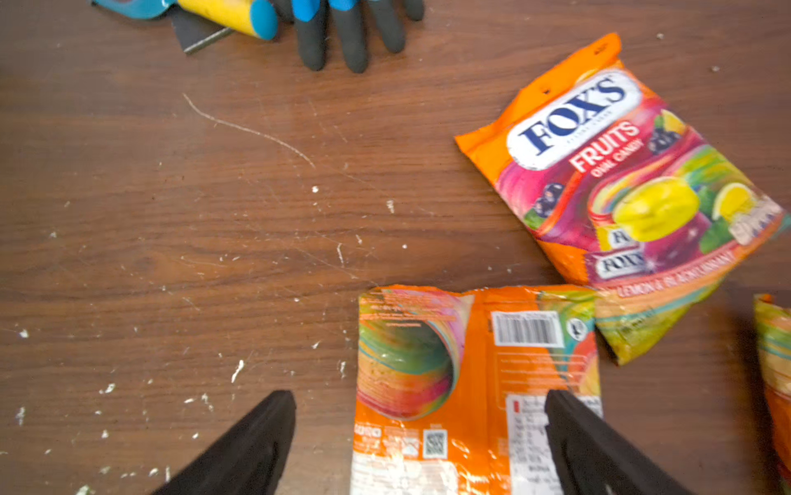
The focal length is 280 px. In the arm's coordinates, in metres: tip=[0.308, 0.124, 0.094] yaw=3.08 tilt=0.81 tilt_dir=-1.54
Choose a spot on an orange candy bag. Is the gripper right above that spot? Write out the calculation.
Orange candy bag: at (644, 215)
Going straight down, the gripper lands at: (419, 389)
Gap right in the picture ~ 0.135 m
Gap up in the picture ~ 0.090 m
Picture right, in the arm's axes = (cos(yaw), sin(yaw)) = (cos(3.08), sin(3.08)) = (-0.998, 0.062)
Picture up, in the arm's axes = (-sin(yaw), cos(yaw)) = (-0.062, -0.998)
Move = gap right * picture right + gap up * picture up = 0.135 * (-0.998, 0.062) + 0.090 * (-0.062, -0.998) = (-0.140, -0.081) m
Target = tip + move = (0.308, 0.124) + (-0.140, -0.081) = (0.168, 0.043) m
Length of the move = sqrt((-0.140)**2 + (-0.081)**2) = 0.162 m
Lined up (within 0.02 m)? 0.162 >= 0.02, so no
